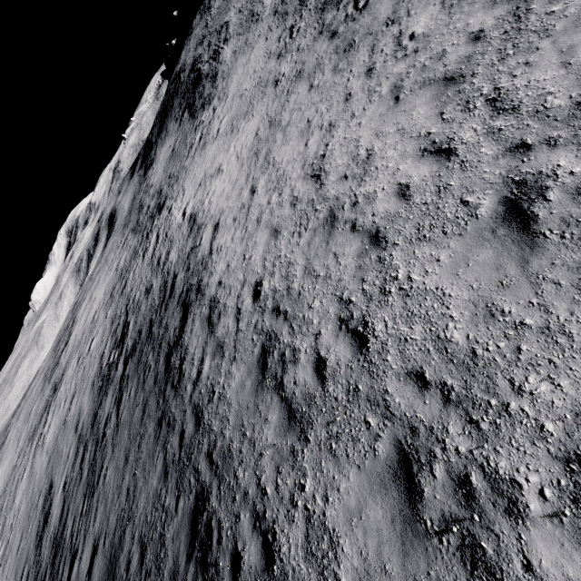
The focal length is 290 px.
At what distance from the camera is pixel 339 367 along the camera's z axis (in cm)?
555

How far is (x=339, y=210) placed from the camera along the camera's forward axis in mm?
7602

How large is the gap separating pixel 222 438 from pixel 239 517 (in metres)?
1.79

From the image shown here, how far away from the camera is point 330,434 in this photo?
202 inches

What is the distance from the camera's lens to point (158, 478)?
9.20 m

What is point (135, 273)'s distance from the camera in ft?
78.4

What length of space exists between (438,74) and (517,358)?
6.96 metres

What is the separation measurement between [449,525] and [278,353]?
4.37 metres

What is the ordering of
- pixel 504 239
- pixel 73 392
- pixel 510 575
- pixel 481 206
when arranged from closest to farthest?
pixel 510 575, pixel 504 239, pixel 481 206, pixel 73 392

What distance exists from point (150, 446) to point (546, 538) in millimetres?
11186

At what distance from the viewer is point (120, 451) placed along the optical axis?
1248 centimetres

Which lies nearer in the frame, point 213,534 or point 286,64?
point 213,534

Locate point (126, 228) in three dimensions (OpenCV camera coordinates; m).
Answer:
(-24.33, -9.23, 43.12)

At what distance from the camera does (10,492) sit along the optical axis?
89.0 feet

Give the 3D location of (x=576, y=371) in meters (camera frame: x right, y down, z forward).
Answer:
(3.17, 0.90, 3.21)

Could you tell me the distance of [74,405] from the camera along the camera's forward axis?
71.8 ft

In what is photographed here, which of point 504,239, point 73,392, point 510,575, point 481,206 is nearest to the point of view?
point 510,575

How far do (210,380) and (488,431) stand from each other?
24.0 ft

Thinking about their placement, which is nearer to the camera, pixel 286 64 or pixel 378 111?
pixel 378 111

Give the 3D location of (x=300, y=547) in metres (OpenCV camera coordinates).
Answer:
(0.16, 4.22, 4.76)

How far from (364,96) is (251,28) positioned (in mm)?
28091

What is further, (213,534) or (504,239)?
(213,534)

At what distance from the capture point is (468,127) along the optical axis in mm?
5691
